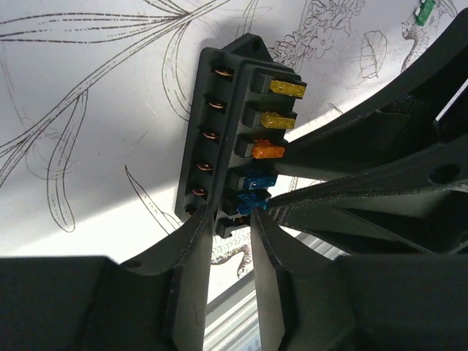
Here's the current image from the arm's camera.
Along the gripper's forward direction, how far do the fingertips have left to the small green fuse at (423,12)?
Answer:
167 mm.
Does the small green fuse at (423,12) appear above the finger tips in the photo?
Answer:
Yes.
